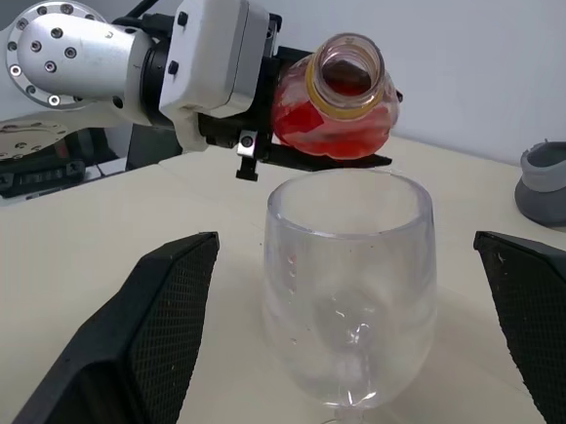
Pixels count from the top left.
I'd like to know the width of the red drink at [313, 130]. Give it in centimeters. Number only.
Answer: 5.5
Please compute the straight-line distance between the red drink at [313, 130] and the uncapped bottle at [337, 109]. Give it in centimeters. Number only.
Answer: 1.6
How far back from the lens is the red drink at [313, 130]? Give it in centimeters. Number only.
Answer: 16.4
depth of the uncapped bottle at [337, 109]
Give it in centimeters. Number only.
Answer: 15.1
